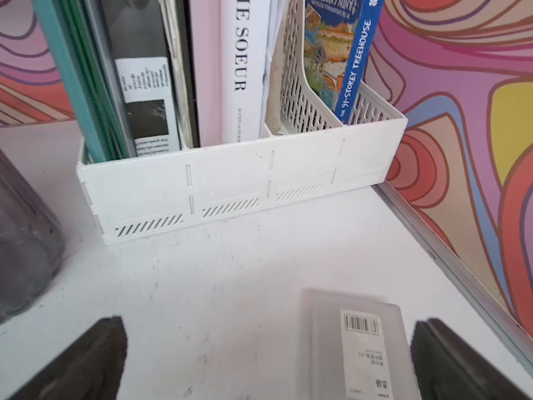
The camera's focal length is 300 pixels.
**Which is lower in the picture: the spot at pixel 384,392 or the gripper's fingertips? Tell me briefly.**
In the picture, the spot at pixel 384,392 appears lower than the gripper's fingertips.

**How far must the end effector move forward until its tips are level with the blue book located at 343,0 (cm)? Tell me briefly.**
30.7 centimeters from the fingertips.

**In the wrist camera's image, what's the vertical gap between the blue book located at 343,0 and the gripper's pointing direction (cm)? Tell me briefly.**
A correction of 9.3 centimeters up.

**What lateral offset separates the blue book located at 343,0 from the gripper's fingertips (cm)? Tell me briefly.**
7.3 centimeters to the right.

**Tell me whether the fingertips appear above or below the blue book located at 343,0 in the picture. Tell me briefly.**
The fingertips appear below the blue book located at 343,0 in the picture.

